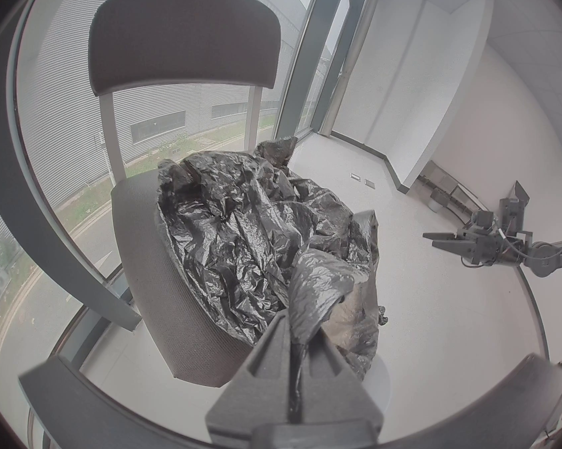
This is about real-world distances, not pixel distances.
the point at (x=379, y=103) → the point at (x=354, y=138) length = 71.9 centimeters
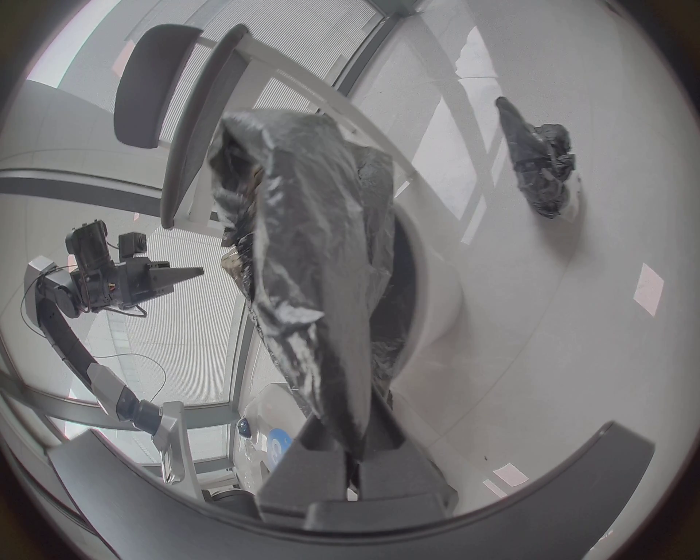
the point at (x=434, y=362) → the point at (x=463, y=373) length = 6.0 centimeters
